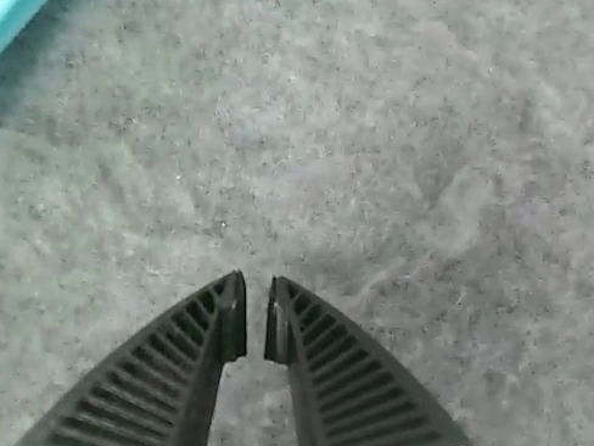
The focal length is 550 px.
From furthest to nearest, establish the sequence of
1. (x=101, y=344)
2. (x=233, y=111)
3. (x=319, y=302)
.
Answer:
1. (x=233, y=111)
2. (x=101, y=344)
3. (x=319, y=302)

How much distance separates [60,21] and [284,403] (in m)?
0.125

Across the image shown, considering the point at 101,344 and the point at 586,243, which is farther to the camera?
the point at 586,243

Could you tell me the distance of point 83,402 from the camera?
0.291 feet

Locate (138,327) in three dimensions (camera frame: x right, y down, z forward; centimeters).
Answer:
(-4.2, 2.7, 14.5)

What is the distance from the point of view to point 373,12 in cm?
17.9

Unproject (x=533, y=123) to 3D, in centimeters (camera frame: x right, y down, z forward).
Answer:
(7.9, -3.3, 18.2)

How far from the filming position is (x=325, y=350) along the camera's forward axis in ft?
0.353

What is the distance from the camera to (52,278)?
0.143m

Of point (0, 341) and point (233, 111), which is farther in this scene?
point (233, 111)

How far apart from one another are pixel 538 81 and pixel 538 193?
4.0 cm

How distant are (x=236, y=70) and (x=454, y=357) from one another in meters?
0.107

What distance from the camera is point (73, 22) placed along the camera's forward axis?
158 mm

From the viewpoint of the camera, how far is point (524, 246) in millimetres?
173

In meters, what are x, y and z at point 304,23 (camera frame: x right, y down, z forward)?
(0.003, -0.064, 0.173)

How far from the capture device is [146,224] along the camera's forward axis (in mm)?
150

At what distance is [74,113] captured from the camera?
15.3 centimetres

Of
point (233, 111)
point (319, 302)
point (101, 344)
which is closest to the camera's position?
point (319, 302)

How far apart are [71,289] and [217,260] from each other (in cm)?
3.8

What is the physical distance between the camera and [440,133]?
0.175m

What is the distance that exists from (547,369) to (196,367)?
0.378 feet

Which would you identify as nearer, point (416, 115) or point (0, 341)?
point (0, 341)

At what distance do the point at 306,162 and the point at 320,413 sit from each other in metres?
0.089
